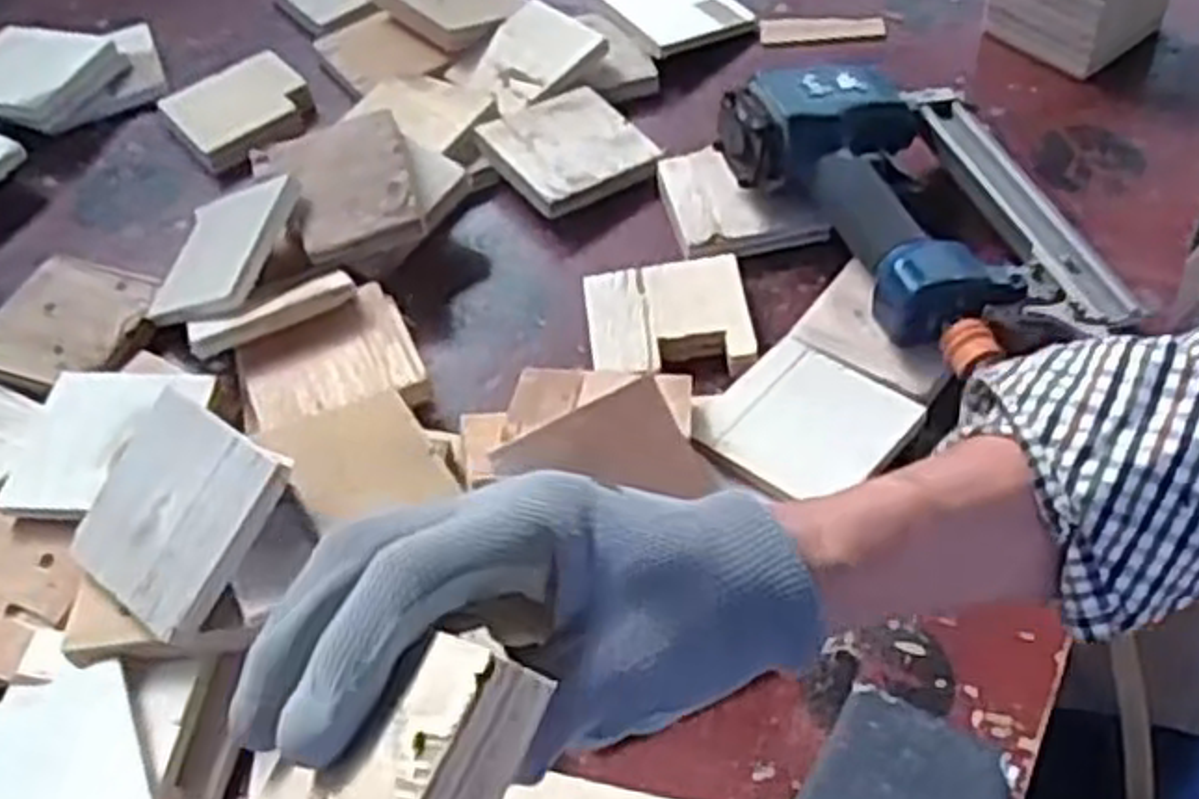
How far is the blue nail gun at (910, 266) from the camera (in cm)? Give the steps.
Opposite edges: (725, 98), (1131, 327)
Physical size ≈ 27.1 cm
Apparent size = √((1131 − 725)² + (327 − 98)²) = 466 px
Focal length ≈ 1180 px
Depth = focal length × physical size ÷ apparent size = 1180 × 27.1 ÷ 466 = 68.6 cm
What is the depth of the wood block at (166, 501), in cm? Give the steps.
Opposite edges: (228, 424), (120, 610)
Physical size ≈ 9.8 cm
Apparent size = √((228 − 120)² + (610 − 424)²) = 215 px
Depth = focal length × physical size ÷ apparent size = 1180 × 9.8 ÷ 215 = 53.8 cm
